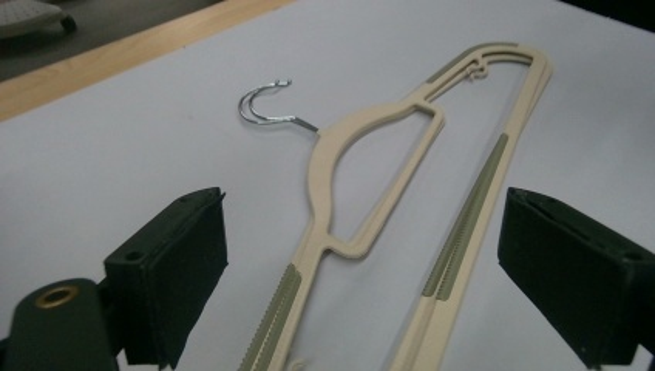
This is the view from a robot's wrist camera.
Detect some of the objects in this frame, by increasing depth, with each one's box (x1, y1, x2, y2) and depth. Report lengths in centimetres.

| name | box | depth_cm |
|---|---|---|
| beige plastic hanger | [239, 43, 541, 371] | 16.9 |
| beige plastic hanger | [389, 45, 551, 371] | 17.1 |

